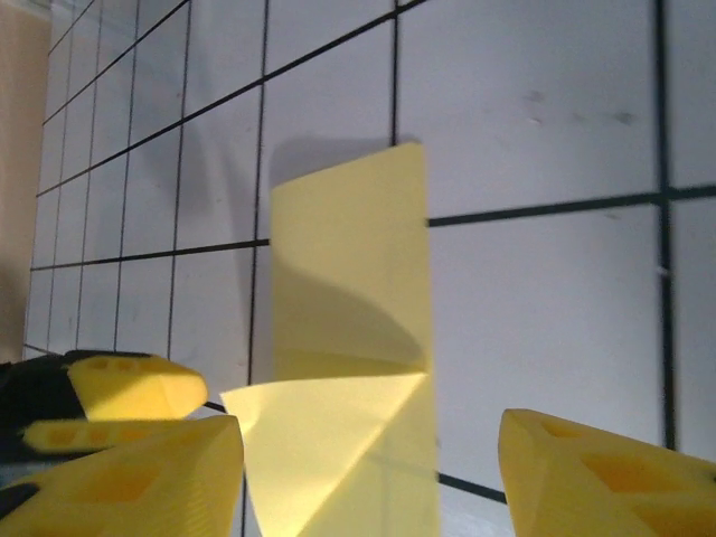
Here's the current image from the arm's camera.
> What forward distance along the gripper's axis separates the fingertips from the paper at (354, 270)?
Approx. 0.12 metres.
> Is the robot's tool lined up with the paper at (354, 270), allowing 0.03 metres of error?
Yes
